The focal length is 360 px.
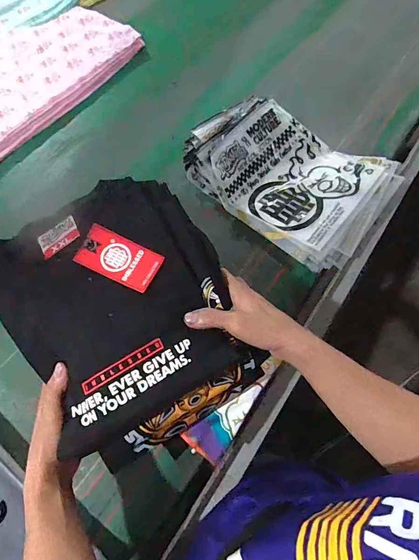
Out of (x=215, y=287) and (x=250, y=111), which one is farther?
(x=250, y=111)

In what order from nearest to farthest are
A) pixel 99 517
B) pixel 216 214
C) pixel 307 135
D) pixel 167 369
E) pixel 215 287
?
pixel 167 369 < pixel 215 287 < pixel 99 517 < pixel 216 214 < pixel 307 135

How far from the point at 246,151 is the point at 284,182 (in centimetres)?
10.4

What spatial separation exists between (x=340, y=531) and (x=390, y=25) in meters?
1.285

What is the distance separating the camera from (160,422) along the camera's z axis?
1.258 feet

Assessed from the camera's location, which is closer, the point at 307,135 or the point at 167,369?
the point at 167,369

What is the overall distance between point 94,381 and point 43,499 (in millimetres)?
138

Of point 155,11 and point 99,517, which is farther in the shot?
point 155,11

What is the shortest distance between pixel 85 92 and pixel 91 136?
12.7cm

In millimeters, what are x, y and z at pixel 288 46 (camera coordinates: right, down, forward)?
(220, -649, 975)

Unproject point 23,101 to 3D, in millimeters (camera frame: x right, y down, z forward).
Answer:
(-413, -396, 770)

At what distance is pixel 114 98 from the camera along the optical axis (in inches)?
32.17

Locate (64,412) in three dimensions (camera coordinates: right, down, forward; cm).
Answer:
(-15.8, 14.4, 38.9)

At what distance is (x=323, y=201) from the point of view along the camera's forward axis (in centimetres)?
69.6

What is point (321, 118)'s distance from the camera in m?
0.909

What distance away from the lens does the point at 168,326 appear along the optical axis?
1.243 ft

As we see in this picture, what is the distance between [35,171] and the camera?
74.4 centimetres

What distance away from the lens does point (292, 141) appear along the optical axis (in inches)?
30.71

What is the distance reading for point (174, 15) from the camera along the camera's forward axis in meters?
1.009

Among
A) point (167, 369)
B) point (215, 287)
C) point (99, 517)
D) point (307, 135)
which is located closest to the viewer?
point (167, 369)

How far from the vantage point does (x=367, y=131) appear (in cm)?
85.9

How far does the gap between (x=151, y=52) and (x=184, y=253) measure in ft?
2.582

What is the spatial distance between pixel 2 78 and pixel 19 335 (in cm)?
70.3
